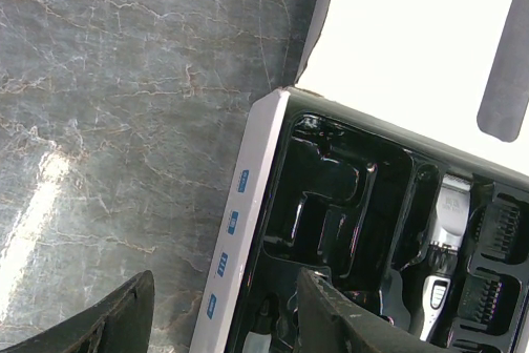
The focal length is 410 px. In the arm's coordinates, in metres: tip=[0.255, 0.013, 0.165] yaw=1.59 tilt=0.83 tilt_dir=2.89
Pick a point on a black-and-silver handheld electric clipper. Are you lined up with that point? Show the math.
Black-and-silver handheld electric clipper: at (434, 291)
Spot straight below the gripper: (165, 237)
Gap right in the image ≈ 0.200 m
Gap up in the image ≈ -0.044 m
Image right, in the arm's axes = (cos(yaw), sin(yaw)) = (cos(1.59), sin(1.59)) = (-0.019, 1.000)
Image up, in the arm's axes = (-sin(yaw), cos(yaw)) = (-1.000, -0.019)
Move = gap right × image right + gap up × image up = 0.200 × (-0.019, 1.000) + (-0.044) × (-1.000, -0.019) = (0.040, 0.201) m
New position = tip + move = (0.255, 0.013) + (0.040, 0.201) = (0.295, 0.214) m
Distance to move = √(0.040² + 0.201²) = 0.205 m
Lined up (within 0.02 m)? 0.205 ≥ 0.02, so no
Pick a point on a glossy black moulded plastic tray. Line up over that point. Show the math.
Glossy black moulded plastic tray: at (334, 202)
Spot straight below the gripper: (165, 237)
Gap right in the image ≈ 0.128 m
Gap up in the image ≈ 0.025 m
Image right, in the arm's axes = (cos(yaw), sin(yaw)) = (cos(1.59), sin(1.59)) = (-0.019, 1.000)
Image up, in the arm's axes = (-sin(yaw), cos(yaw)) = (-1.000, -0.019)
Move = gap right × image right + gap up × image up = 0.128 × (-0.019, 1.000) + 0.025 × (-1.000, -0.019) = (-0.027, 0.128) m
New position = tip + move = (0.255, 0.013) + (-0.027, 0.128) = (0.228, 0.141) m
Distance to move = √((-0.027)² + 0.128²) = 0.131 m
Lined up before moving (within 0.02 m)? 0.131 ≥ 0.02, so no
